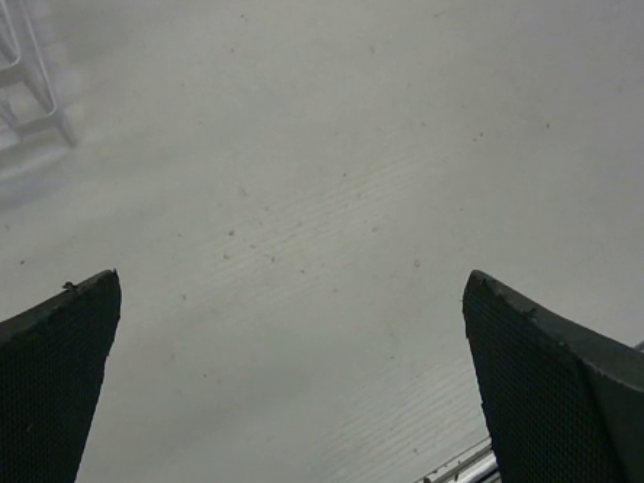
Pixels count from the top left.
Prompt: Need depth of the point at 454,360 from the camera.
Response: 36.1 cm

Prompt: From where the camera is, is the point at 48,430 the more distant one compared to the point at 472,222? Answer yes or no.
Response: no

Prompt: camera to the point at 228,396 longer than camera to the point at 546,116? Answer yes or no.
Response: no

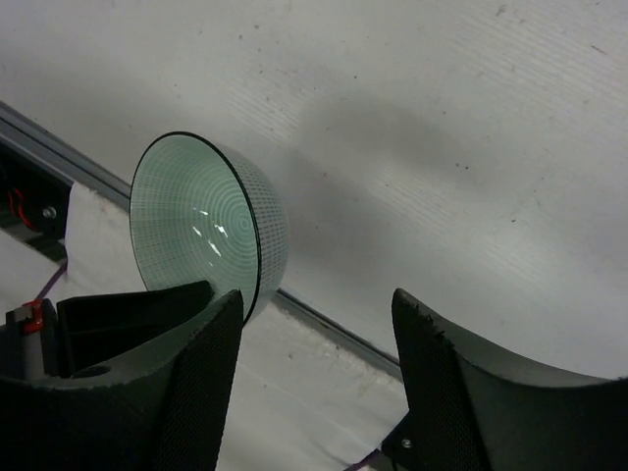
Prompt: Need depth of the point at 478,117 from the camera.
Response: 26.3 cm

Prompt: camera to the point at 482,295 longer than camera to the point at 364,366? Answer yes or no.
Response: no

